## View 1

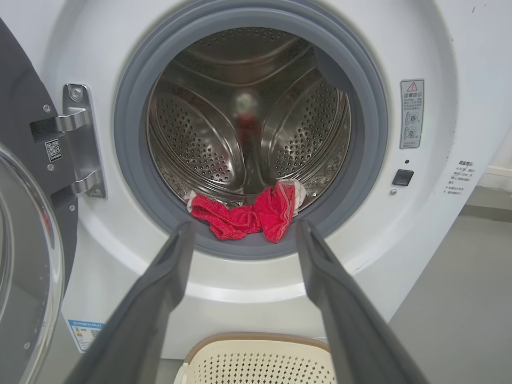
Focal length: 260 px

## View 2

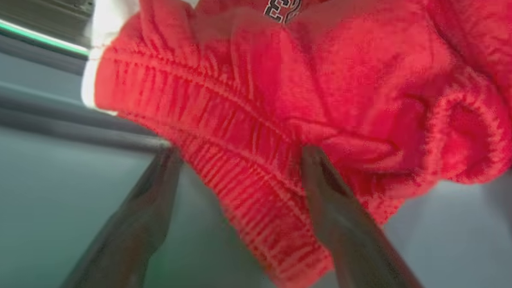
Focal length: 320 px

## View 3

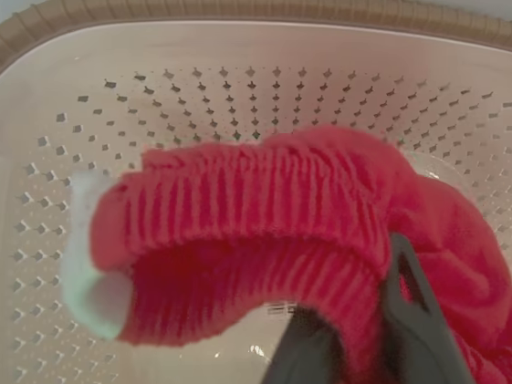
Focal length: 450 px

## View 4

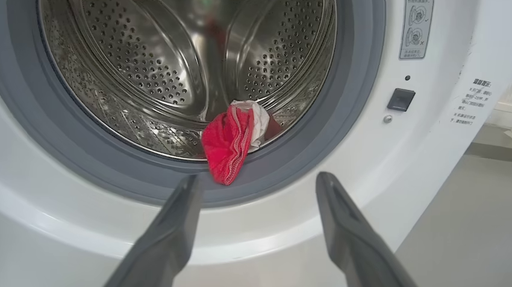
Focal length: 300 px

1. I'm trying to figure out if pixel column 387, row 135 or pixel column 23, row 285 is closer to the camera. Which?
pixel column 387, row 135
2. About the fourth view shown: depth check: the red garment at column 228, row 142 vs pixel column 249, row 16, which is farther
pixel column 249, row 16
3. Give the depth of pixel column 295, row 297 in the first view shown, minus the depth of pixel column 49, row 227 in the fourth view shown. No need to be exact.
0.11m
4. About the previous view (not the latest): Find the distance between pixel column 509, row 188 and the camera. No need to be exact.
0.20m
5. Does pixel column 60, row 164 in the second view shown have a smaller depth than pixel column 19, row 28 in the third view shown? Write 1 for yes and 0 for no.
1
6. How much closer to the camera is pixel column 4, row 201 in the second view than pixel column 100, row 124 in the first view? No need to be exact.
0.19m
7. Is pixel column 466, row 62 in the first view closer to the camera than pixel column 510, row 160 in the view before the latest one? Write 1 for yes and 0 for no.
0
